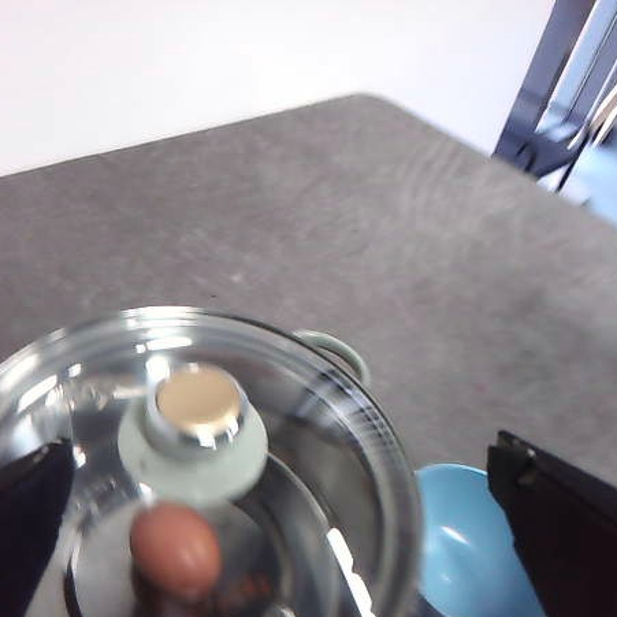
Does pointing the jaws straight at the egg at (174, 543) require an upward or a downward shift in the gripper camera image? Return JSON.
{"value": "down"}
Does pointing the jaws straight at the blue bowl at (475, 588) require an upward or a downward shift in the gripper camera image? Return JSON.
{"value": "down"}
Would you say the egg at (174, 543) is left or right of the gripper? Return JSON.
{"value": "left"}
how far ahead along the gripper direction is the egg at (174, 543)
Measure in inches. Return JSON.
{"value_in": 7}
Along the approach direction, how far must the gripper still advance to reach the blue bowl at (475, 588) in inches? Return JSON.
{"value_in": 9}
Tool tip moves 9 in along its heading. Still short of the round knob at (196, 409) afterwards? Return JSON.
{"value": false}
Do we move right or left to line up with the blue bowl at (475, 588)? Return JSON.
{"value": "right"}
